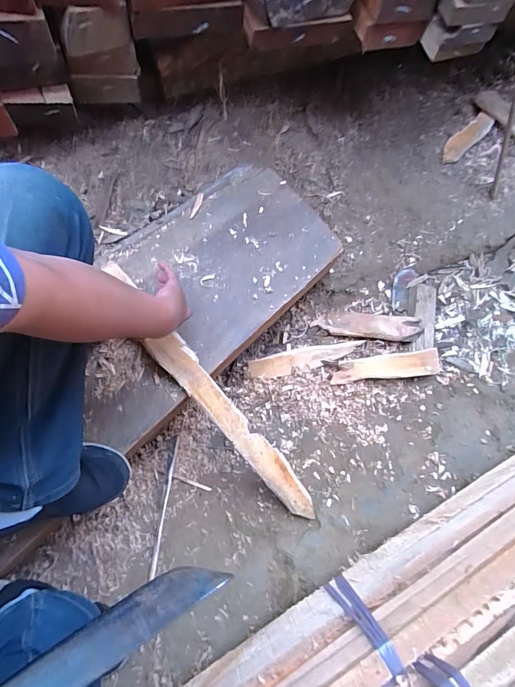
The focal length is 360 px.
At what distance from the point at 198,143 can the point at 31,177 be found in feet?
1.932

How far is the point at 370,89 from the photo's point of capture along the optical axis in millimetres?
951

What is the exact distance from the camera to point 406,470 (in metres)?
0.765

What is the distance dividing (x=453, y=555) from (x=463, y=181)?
0.883 m

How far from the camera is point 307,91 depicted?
90.3 cm

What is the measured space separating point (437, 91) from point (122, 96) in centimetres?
82.3

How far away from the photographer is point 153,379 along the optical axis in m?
0.654

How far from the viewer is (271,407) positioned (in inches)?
33.62

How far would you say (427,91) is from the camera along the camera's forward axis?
0.983 metres

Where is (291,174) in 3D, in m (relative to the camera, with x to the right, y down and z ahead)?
(0.083, -0.415, 0.896)

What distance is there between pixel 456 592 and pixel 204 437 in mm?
522

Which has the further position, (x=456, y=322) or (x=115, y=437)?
(x=456, y=322)

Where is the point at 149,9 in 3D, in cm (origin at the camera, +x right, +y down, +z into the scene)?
(-18.3, -56.6, 61.9)

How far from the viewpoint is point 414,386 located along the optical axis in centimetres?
88.5

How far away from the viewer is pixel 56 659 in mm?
295

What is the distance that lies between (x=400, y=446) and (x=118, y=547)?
0.607 meters

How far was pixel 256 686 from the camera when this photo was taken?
48.5 centimetres

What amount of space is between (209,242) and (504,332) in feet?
2.558

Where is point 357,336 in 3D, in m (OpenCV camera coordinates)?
(0.241, -0.016, 0.880)

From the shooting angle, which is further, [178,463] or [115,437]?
[178,463]

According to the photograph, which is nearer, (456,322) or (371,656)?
(371,656)

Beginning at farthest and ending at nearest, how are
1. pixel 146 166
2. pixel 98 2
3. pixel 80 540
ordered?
1. pixel 146 166
2. pixel 80 540
3. pixel 98 2

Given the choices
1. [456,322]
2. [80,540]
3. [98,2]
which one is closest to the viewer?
[98,2]
